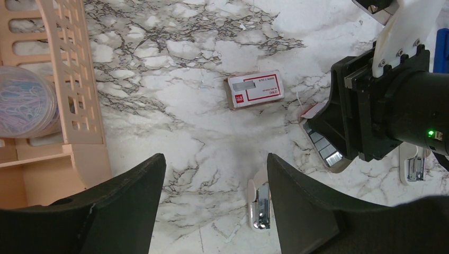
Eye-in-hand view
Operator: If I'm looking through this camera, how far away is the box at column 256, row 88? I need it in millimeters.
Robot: Looks like 278mm.
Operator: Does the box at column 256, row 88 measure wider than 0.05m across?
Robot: no
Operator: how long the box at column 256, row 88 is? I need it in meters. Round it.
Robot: That's around 0.07m.
